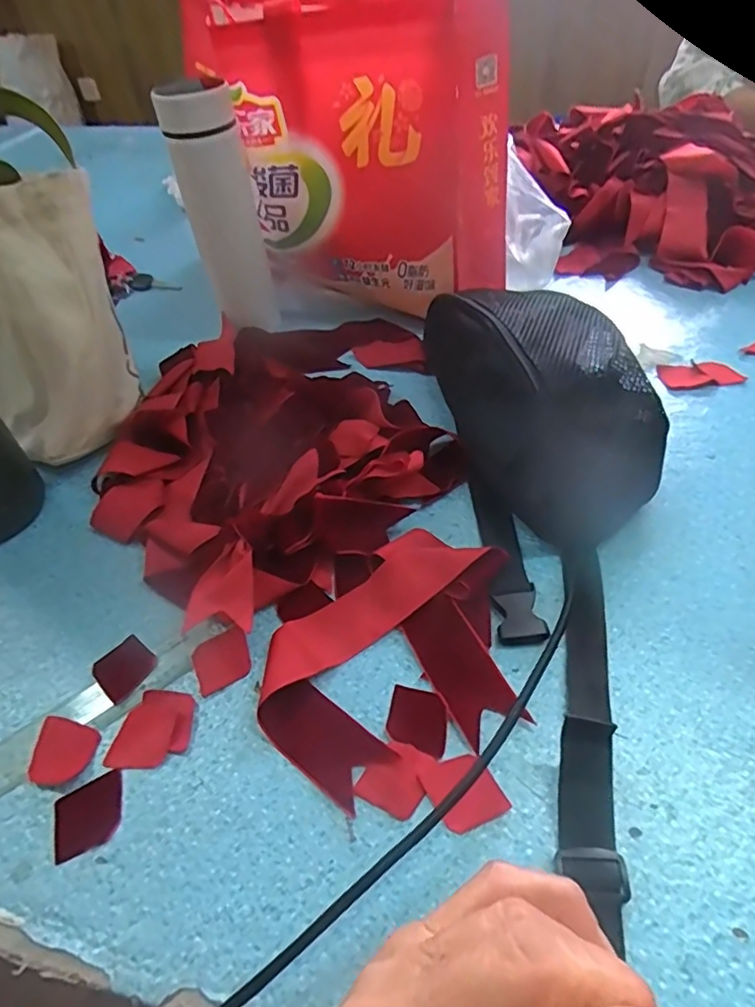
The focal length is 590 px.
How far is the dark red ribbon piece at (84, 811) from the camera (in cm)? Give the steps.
Edge pixels: (119, 770), (56, 864)
Actual span ≈ 5.9 cm
Span in pixels = sqrt((119 - 56)^2 + (864 - 770)^2) = 113 px
Depth = focal length * actual span / span in pixels = 590 * 5.9 / 113 = 30.8 cm
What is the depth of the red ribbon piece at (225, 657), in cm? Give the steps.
Edge pixels: (195, 675), (248, 646)
Actual span ≈ 3.7 cm
Span in pixels = sqrt((248 - 195)^2 + (675 - 646)^2) = 60 px
Depth = focal length * actual span / span in pixels = 590 * 3.7 / 60 = 36.4 cm
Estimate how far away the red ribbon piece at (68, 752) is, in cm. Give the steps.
Edge pixels: (69, 719), (45, 788)
Actual span ≈ 4.1 cm
Span in pixels = sqrt((69 - 45)^2 + (788 - 719)^2) = 73 px
Depth = focal length * actual span / span in pixels = 590 * 4.1 / 73 = 33.1 cm
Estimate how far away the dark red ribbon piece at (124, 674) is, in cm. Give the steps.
Edge pixels: (100, 689), (150, 650)
Actual span ≈ 3.9 cm
Span in pixels = sqrt((150 - 100)^2 + (689 - 650)^2) = 63 px
Depth = focal length * actual span / span in pixels = 590 * 3.9 / 63 = 36.5 cm
